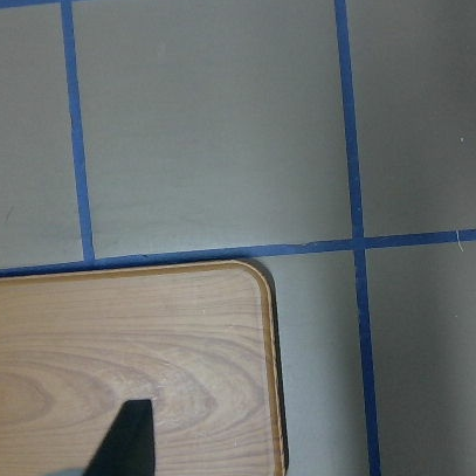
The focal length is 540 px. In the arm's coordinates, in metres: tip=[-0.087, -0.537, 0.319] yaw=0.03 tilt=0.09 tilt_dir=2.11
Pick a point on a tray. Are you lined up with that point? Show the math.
Tray: pixel (70, 378)
Where the gripper would land: (304, 271)
Gap right in the picture ~ -0.215 m
Gap up in the picture ~ -0.097 m
Picture right, in the arm's axes = (cos(yaw), sin(yaw)) = (cos(0.03), sin(0.03)) = (1.000, 0.030)
Picture up, in the arm's axes = (-sin(yaw), cos(yaw)) = (-0.030, 1.000)
Move = gap right * picture right + gap up * picture up = -0.215 * (1.000, 0.030) + (-0.097) * (-0.030, 1.000) = (-0.212, -0.103) m
Target = tip + move = (-0.087, -0.537) + (-0.212, -0.103) = (-0.299, -0.640) m
Distance to move = sqrt((-0.212)**2 + (-0.103)**2) = 0.236 m
Lined up (within 0.02 m)? 0.236 >= 0.02, so no
